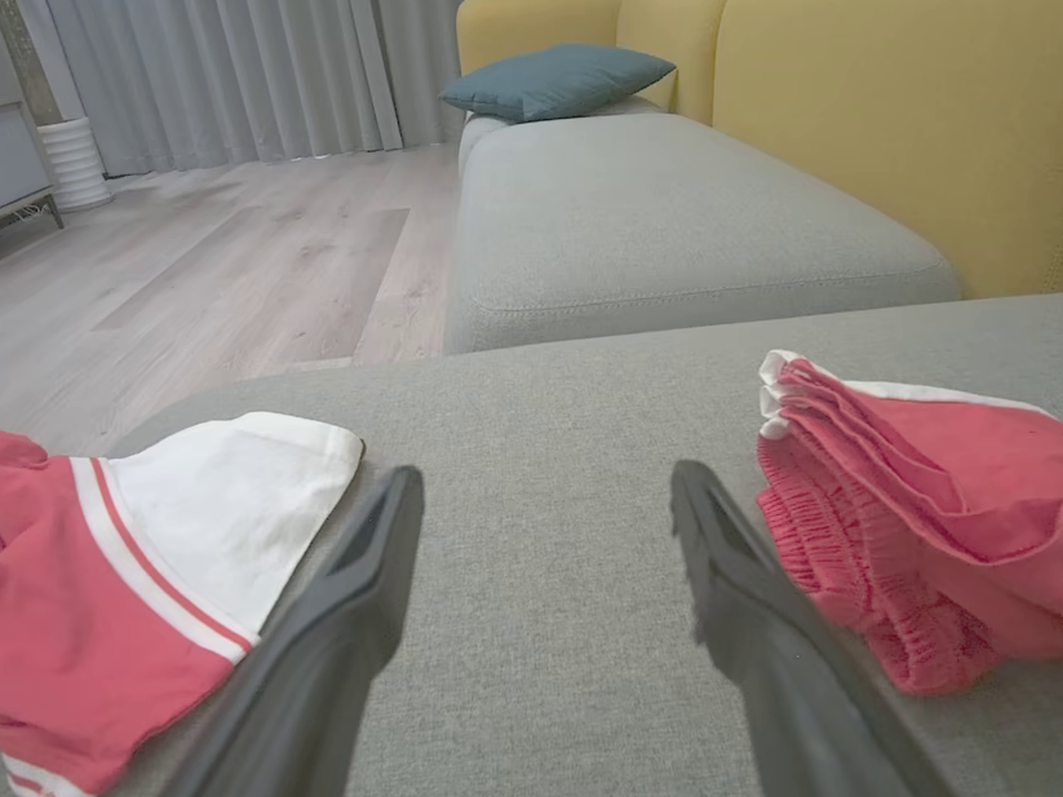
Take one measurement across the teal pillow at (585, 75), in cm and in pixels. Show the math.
True size ≈ 54.7 cm
Opposite edges: (461, 108), (656, 57)
Size in the image = sqrt((656 - 461)^2 + (108 - 57)^2) = 202 px
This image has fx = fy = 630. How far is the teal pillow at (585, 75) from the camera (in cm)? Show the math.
Depth = focal length * true size / size in the image = 630 * 54.7 / 202 = 170.6 cm
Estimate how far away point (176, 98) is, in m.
3.361
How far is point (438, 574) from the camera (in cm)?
28.2
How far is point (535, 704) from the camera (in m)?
0.229
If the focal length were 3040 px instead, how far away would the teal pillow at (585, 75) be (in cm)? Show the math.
Depth = focal length * true size / size in the image = 3040 * 54.7 / 202 = 823.2 cm
